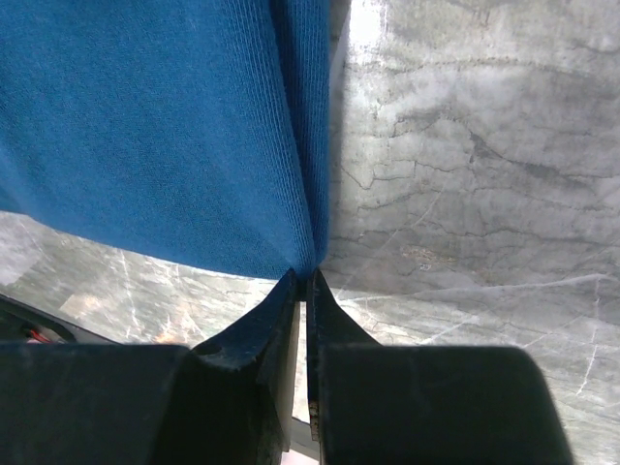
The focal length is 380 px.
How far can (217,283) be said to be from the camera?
0.626 feet

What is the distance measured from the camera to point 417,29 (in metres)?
0.073

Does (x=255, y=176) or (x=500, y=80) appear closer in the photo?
(x=500, y=80)

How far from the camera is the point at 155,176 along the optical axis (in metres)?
0.130

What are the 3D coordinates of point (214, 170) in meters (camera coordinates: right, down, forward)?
(-0.032, -0.019, 0.118)

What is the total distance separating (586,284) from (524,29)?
0.234 feet

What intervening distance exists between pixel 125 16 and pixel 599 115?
0.104 m

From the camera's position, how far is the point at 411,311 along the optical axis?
14.3 cm

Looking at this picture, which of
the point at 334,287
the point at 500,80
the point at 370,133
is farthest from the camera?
the point at 334,287

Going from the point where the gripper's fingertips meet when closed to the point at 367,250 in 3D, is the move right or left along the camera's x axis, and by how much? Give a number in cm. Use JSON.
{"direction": "right", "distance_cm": 2.2}

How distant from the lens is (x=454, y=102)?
81mm

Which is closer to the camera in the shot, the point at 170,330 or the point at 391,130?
the point at 391,130

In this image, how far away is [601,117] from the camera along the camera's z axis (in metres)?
0.072

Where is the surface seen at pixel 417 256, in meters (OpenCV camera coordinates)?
(0.031, 0.008, 0.120)

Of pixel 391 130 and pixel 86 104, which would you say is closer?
pixel 391 130

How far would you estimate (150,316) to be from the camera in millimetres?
277

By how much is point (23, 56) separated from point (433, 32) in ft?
0.377

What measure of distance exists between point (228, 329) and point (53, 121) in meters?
0.099

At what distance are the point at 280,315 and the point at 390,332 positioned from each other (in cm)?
7.8

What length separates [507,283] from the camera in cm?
11.4

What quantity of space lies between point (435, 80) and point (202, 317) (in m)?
0.200

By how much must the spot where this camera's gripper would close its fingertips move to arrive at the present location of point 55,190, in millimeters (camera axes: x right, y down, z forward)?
(-106, -36, 12)

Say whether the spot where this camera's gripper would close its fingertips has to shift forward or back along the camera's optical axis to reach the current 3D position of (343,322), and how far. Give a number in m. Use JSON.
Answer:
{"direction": "back", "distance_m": 0.057}

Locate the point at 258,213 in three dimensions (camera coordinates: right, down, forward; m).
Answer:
(-0.019, -0.005, 0.120)

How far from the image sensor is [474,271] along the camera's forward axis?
0.379 feet

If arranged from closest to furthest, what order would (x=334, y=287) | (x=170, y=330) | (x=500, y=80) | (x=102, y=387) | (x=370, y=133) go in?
(x=102, y=387)
(x=500, y=80)
(x=370, y=133)
(x=334, y=287)
(x=170, y=330)

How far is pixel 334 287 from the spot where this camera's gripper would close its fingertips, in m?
0.013
